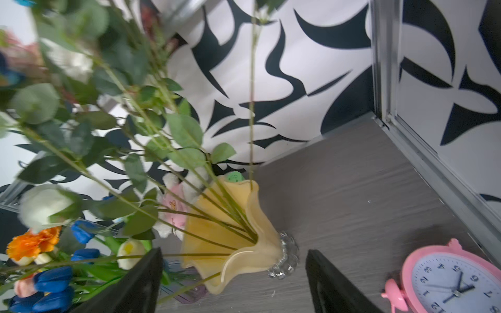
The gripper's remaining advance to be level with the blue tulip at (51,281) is 9 centimetres.
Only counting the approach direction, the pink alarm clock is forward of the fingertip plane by 8 centimetres.
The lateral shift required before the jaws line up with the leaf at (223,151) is 3 centimetres to the left.
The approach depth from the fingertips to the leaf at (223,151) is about 20 centimetres.
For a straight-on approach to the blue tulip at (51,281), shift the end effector 29 centimetres to the left and 19 centimetres down.
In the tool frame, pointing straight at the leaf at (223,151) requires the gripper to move down.
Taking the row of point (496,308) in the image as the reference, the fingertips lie above it.
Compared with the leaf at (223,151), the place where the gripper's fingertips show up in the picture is lower.
